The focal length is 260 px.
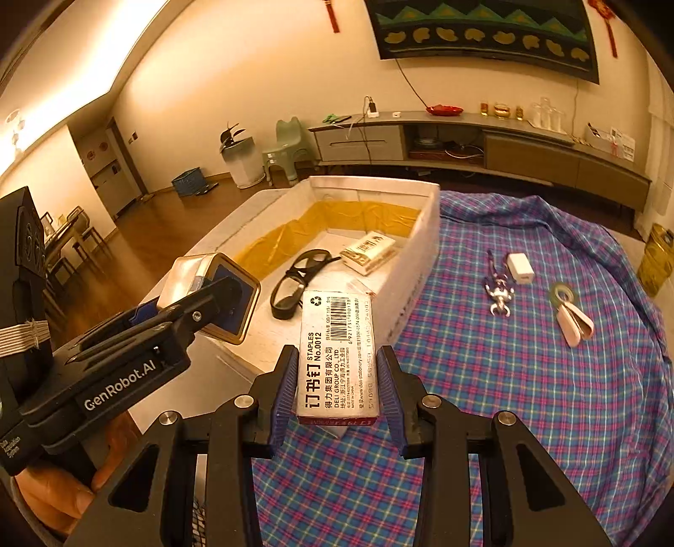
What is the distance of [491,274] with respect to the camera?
33.1 cm

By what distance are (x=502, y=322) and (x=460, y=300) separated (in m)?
0.067

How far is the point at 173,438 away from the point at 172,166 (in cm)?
432.6

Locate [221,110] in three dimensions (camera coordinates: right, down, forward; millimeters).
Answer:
(-1192, -1811, 2048)

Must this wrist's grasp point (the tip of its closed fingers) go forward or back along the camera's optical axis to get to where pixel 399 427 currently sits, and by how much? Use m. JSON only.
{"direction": "back", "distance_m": 0.059}

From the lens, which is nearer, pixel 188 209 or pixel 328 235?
pixel 328 235

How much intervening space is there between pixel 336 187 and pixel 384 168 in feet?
5.004

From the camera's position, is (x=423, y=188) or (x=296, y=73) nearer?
(x=423, y=188)

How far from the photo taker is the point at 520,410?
20.0 centimetres

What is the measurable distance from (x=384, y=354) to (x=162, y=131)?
4182mm

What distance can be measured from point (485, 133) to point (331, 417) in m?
1.526

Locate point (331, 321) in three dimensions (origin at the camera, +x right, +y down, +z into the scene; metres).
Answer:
(-0.003, 0.018, 0.127)

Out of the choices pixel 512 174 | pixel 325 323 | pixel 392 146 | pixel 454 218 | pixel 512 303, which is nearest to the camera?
pixel 325 323

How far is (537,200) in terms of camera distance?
0.346 meters

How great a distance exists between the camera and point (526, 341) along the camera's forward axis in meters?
0.251

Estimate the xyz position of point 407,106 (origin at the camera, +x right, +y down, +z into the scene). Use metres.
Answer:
(0.486, -1.230, 1.433)

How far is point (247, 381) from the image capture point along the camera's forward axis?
1.013 ft

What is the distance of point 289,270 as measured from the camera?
16.22 inches

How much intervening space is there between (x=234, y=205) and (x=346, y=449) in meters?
2.235

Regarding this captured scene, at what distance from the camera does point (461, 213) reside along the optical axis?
42.0cm

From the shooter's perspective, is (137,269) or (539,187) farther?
(137,269)

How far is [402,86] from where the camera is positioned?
1331 mm

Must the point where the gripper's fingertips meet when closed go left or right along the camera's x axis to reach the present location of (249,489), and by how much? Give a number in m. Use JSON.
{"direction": "left", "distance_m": 0.023}

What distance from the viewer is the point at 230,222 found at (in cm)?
67.8

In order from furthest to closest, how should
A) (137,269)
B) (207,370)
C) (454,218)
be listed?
(137,269)
(454,218)
(207,370)

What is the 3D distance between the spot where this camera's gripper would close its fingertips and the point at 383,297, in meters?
0.089

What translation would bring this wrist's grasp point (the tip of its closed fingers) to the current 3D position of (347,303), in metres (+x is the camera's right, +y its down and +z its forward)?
(0.004, -0.027, 0.004)
